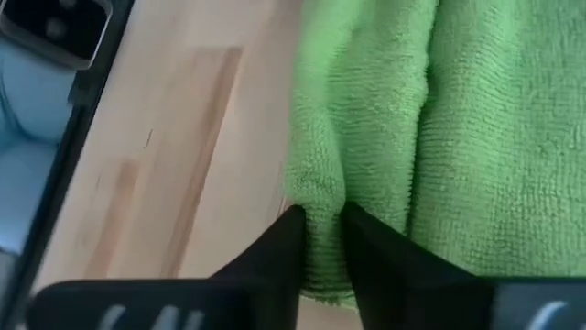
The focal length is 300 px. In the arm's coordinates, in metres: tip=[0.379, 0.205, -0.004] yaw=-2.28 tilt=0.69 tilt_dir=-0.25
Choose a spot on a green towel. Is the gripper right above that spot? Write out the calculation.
Green towel: pixel (438, 111)
Where the gripper would land: (321, 216)
Gap right in the picture ≈ 0.045 m
Gap up in the picture ≈ 0.038 m
Picture right, in the arm's axes = (cos(yaw), sin(yaw)) = (cos(-2.28), sin(-2.28)) = (-0.651, -0.759)
Picture up, in the arm's axes = (-sin(yaw), cos(yaw)) = (0.759, -0.651)
Move = gap right × picture right + gap up × picture up = 0.045 × (-0.651, -0.759) + 0.038 × (0.759, -0.651) = (0.000, -0.059) m
Goal = tip + move = (0.379, 0.205) + (0.000, -0.059) = (0.379, 0.146) m
Length of the move = √(0.000² + (-0.059)²) = 0.059 m
Lined up (within 0.02 m)? 0.059 ≥ 0.02, so no
